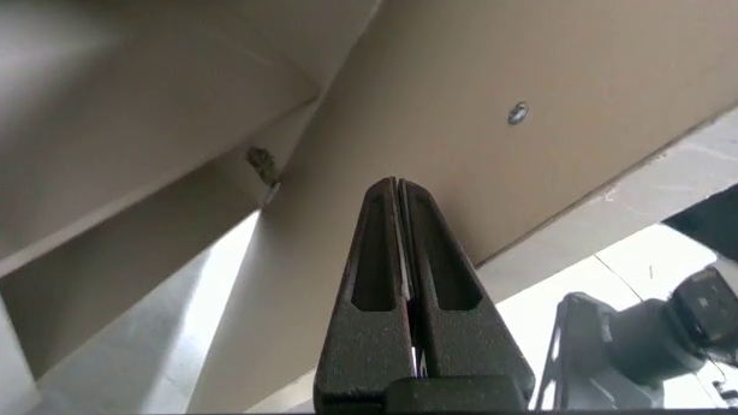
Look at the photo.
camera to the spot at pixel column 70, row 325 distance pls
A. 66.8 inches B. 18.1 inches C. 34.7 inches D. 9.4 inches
B
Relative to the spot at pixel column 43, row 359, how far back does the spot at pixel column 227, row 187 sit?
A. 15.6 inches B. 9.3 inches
B
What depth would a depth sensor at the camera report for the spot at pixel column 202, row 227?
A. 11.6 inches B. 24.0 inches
B
